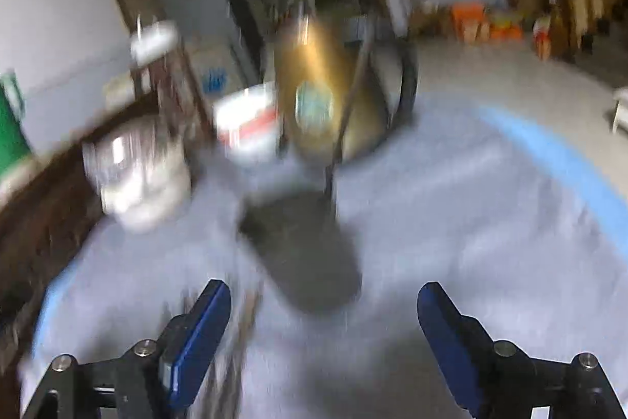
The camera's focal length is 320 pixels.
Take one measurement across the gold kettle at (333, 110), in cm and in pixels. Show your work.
Actual span ≈ 15.7 cm
Edge pixels: (320, 162), (349, 54)
Apparent span = sqrt((349 - 320)^2 + (162 - 54)^2) = 112 px
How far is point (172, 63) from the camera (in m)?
1.433
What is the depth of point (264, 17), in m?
3.374
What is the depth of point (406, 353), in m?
0.212
